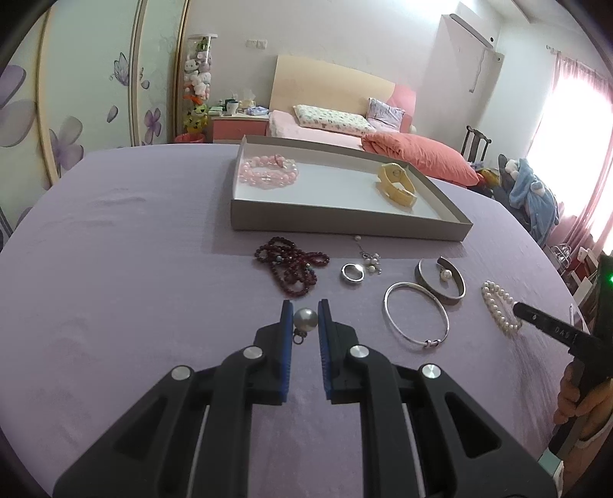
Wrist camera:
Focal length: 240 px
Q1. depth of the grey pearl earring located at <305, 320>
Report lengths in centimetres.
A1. Somewhere near 12 centimetres.

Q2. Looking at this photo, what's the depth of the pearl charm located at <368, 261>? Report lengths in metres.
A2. Its depth is about 0.22 metres.

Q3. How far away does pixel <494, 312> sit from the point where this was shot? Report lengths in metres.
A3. About 0.21 metres.

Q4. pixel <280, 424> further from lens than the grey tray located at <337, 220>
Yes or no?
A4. No

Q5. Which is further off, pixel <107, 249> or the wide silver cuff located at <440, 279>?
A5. Probably the wide silver cuff located at <440, 279>.

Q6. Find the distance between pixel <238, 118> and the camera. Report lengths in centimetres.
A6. Estimated at 159 centimetres.

